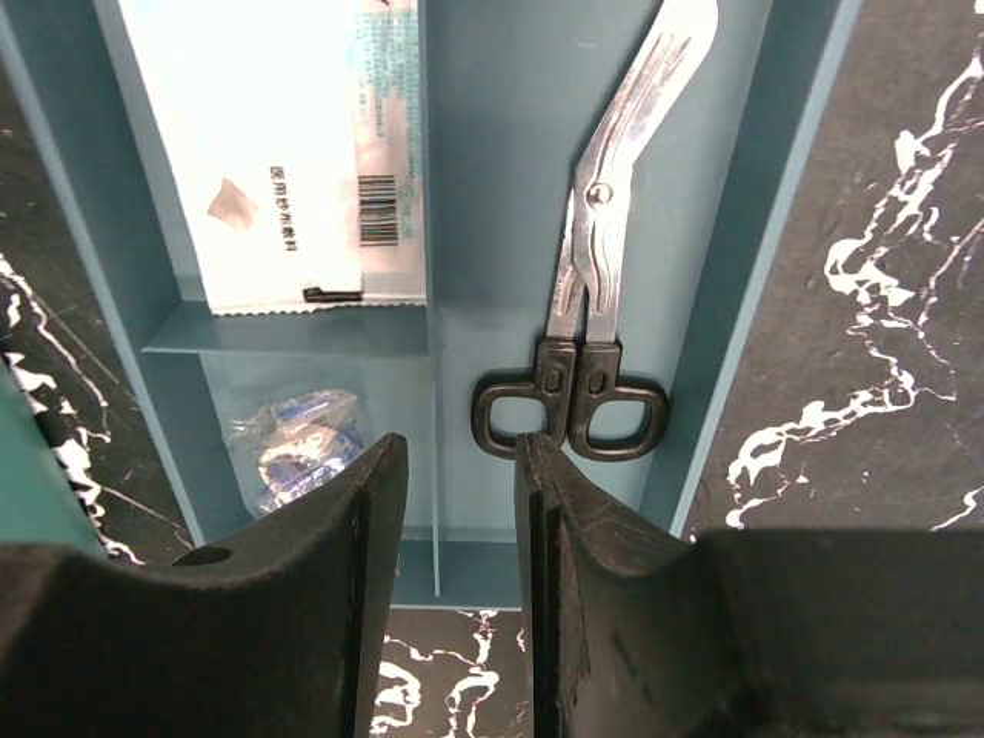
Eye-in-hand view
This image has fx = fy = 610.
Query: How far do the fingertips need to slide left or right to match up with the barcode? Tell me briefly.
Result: Approximately 19 mm to the left.
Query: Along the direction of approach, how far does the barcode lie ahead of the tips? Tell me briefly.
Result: 48 mm along the approach axis.
